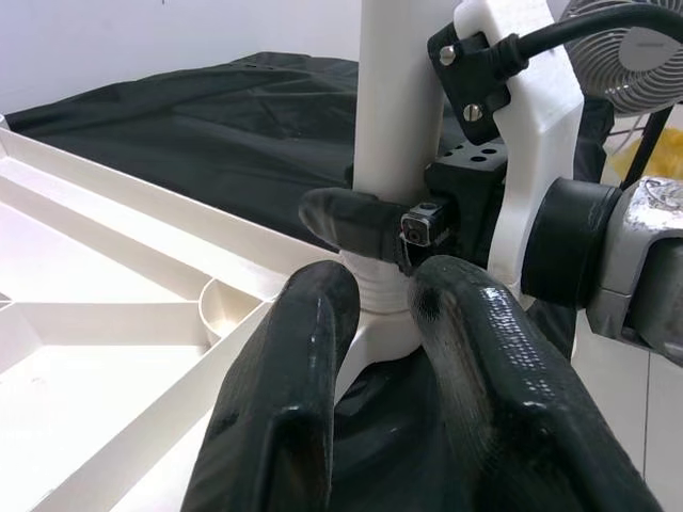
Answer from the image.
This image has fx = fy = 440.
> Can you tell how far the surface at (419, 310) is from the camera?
0.092 metres.
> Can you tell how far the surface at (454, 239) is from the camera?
0.163 metres.
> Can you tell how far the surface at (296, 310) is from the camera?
0.072 metres.
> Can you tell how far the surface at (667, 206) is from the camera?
0.127 metres.
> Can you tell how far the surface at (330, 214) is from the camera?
0.189 metres.
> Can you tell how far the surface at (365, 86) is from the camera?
0.176 metres.
